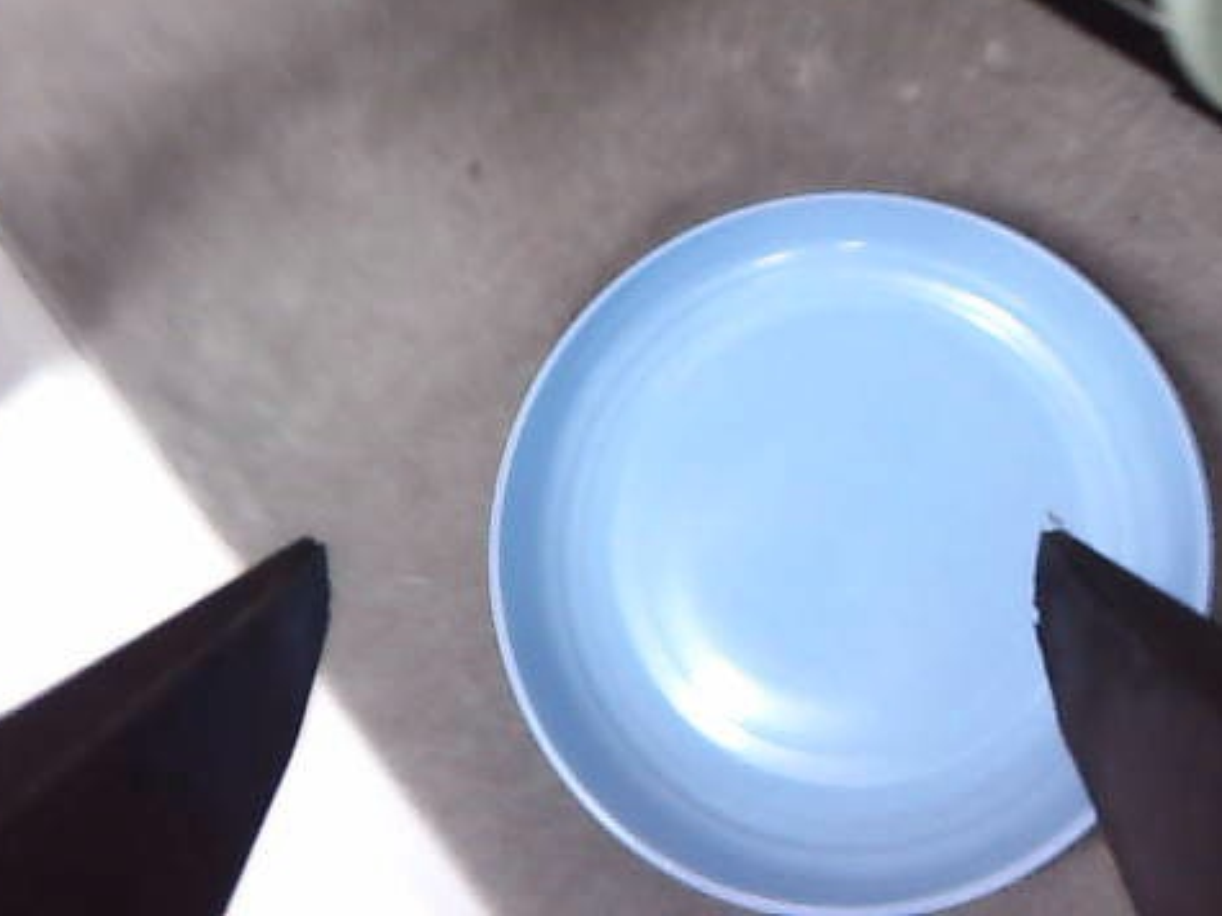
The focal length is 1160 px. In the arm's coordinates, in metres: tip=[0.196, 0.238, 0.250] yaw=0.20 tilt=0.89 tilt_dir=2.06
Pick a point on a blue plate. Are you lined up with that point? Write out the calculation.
Blue plate: at (847, 544)
Spot straight below the gripper: (946, 760)
Offset right in the image ~ -0.023 m
Offset up in the image ~ 0.058 m
Image right, in the arm's axes = (cos(yaw), sin(yaw)) = (cos(0.20), sin(0.20)) = (0.980, 0.199)
Image up, in the arm's axes = (-sin(yaw), cos(yaw)) = (-0.199, 0.980)
Move = offset right * image right + offset up * image up = -0.023 * (0.980, 0.199) + 0.058 * (-0.199, 0.980) = (-0.034, 0.052) m
Goal = tip + move = (0.196, 0.238) + (-0.034, 0.052) = (0.162, 0.290) m
Distance to move = sqrt((-0.034)**2 + 0.052**2) = 0.062 m
Lined up (within 0.02 m)? 0.062 >= 0.02, so no
